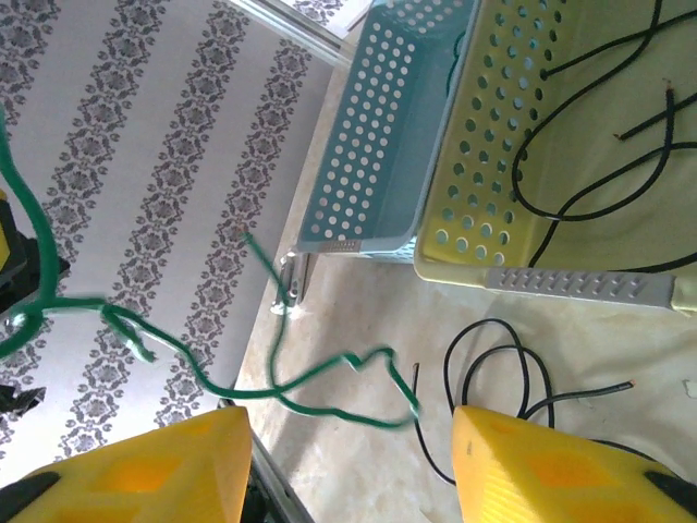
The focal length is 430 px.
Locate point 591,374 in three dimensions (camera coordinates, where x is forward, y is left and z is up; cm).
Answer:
(22.7, -13.0, -5.8)

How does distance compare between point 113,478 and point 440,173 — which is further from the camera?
point 440,173

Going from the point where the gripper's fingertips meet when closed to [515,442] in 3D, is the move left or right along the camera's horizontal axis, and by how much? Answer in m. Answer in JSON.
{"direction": "right", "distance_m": 0.028}

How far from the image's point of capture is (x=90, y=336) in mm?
704

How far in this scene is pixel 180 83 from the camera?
753 millimetres

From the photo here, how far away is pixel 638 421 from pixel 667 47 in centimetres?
20.6

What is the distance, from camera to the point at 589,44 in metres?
0.287

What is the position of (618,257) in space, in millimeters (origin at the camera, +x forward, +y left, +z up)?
(230, -146, 5)

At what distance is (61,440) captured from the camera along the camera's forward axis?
68.8cm

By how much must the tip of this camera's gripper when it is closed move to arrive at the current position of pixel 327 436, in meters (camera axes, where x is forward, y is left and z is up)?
(0.345, 0.023, -0.139)

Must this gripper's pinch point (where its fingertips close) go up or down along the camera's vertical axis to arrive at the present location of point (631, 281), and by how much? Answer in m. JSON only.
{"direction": "up", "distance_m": 0.030}

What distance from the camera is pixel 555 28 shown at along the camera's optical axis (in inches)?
11.59

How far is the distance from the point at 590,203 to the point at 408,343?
182mm

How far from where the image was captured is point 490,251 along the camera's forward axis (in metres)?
0.275

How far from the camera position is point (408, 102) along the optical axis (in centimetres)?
48.6

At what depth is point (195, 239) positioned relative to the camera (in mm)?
774

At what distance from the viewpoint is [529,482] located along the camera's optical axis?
6.1cm

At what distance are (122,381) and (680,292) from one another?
2.608 ft

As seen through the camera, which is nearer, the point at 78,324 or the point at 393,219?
the point at 393,219

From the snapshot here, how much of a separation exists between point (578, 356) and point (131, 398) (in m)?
0.729

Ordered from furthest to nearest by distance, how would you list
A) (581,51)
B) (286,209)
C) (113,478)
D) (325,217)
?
(286,209) > (325,217) > (581,51) > (113,478)

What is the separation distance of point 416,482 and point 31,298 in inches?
10.63

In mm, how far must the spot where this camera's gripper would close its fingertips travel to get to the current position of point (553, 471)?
40

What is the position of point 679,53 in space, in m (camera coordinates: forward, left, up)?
(0.233, -0.181, 0.117)

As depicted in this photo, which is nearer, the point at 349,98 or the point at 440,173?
the point at 440,173

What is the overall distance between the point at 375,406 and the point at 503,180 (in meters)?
0.223

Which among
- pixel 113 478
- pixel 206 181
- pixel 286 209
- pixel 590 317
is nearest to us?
pixel 113 478
